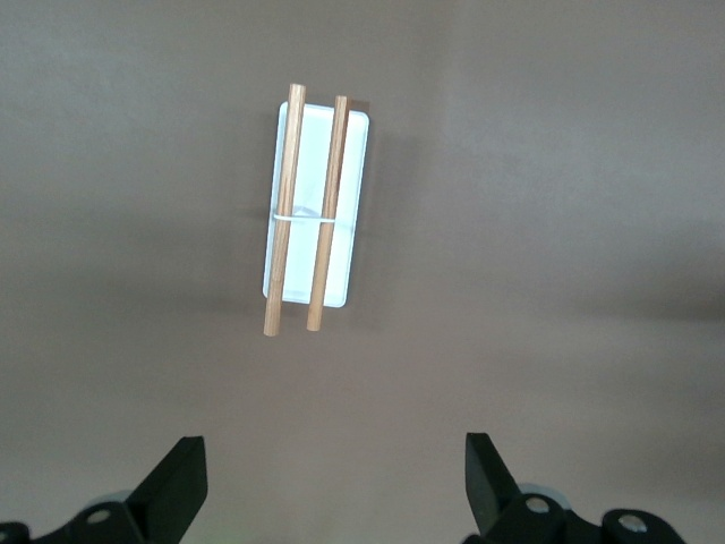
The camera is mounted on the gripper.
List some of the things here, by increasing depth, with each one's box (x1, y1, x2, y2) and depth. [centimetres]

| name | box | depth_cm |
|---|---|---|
| wooden stick | [264, 84, 306, 337] | 38.6 |
| wooden stick | [307, 96, 350, 331] | 41.9 |
| white plastic tray | [263, 102, 369, 307] | 51.4 |

